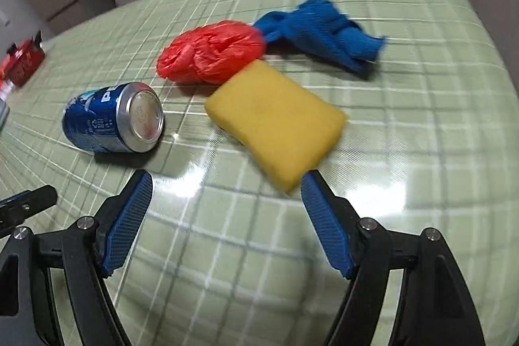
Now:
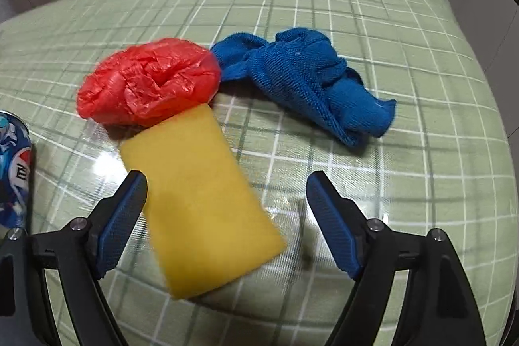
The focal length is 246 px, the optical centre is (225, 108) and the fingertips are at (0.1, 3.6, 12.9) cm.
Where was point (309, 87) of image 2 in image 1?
[323, 35]
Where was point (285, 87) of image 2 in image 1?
[306, 36]
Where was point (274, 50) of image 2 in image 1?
[296, 14]
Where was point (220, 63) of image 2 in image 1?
[262, 34]
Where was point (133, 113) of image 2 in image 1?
[200, 71]
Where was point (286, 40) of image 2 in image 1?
[304, 7]
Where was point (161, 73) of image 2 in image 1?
[220, 43]
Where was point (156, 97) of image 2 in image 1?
[217, 59]
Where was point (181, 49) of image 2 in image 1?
[234, 27]
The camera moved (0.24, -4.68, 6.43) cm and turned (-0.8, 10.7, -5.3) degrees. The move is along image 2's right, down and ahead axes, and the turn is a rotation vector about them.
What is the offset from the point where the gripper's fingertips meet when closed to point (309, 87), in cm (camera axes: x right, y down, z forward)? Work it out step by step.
Same point in image 1: (323, 35)
Lens distortion: too large to triangulate
Estimated depth ~ 13.5 cm
Right of the camera ~ 4.9 cm
Down from the camera ~ -1.2 cm
Offset = (right, down, depth) - fingertips = (4.9, -1.2, 13.5) - (0.1, 3.6, 12.9) = (4.8, -4.8, 0.6) cm
Is that point where the fingertips would close? no
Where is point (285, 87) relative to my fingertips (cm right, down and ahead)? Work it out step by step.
Same point in image 1: (306, 36)
Lens distortion: too large to triangulate
Estimated depth ~ 14.0 cm
Right of the camera = (x - centre x) * depth / focal length = (285 - 225) * 14.0 / 246 = 3.4 cm
Down from the camera = (y - centre y) * depth / focal length = (87 - 108) * 14.0 / 246 = -1.2 cm
Offset = (right, down, depth) - fingertips = (3.4, -1.2, 14.0) - (0.1, 3.6, 12.9) = (3.3, -4.8, 1.1) cm
Is that point where the fingertips would close? no
